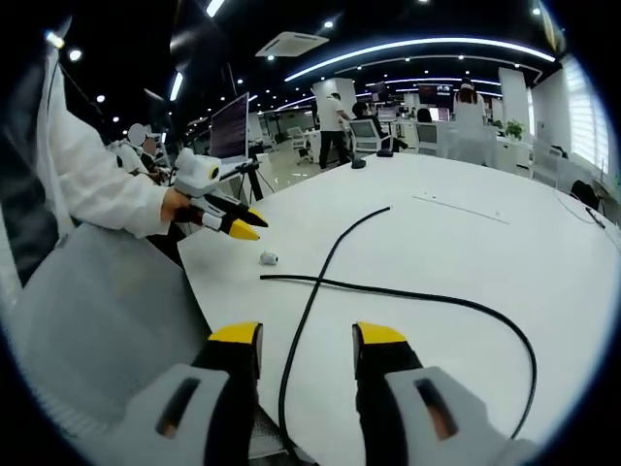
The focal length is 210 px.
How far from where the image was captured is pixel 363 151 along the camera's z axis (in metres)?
2.755

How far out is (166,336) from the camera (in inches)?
8.62

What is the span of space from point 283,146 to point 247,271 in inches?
225.14

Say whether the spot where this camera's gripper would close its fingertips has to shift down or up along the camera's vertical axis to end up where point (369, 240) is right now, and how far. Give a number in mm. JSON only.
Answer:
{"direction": "up", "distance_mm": 51}

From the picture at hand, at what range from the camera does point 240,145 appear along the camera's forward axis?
0.623 m

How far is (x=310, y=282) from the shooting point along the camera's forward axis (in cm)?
32.0

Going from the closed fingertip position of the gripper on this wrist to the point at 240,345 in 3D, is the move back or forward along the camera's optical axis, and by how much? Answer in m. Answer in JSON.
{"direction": "back", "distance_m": 0.044}

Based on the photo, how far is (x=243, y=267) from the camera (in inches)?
15.26

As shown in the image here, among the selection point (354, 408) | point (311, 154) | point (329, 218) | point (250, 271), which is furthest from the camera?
point (311, 154)

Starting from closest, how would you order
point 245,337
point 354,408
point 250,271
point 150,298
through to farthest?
point 245,337 → point 354,408 → point 150,298 → point 250,271

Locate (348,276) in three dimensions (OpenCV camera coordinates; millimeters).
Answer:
(61, 66, 315)

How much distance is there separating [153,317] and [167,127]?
157.8 cm

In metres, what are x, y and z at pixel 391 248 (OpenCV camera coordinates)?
(0.148, 0.025, 0.353)

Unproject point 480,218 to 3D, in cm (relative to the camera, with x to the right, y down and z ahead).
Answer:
(40.8, -3.8, 36.4)

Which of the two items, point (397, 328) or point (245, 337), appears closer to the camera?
point (245, 337)

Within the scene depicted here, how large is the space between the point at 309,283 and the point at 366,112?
2.884 m

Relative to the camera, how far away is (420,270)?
289 millimetres

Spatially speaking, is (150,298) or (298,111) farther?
(298,111)

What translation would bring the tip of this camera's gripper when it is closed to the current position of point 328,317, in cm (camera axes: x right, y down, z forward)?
(2.0, 4.9, 13.0)

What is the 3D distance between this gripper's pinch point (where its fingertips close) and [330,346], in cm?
11.8

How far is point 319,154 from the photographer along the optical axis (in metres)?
3.782

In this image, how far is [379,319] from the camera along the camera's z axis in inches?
9.20

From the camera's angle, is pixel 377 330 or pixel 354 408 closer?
pixel 377 330

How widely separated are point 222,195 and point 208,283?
17.4 centimetres

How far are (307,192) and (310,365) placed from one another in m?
0.571

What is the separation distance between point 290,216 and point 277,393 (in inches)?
17.38

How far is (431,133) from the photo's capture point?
196.8 cm
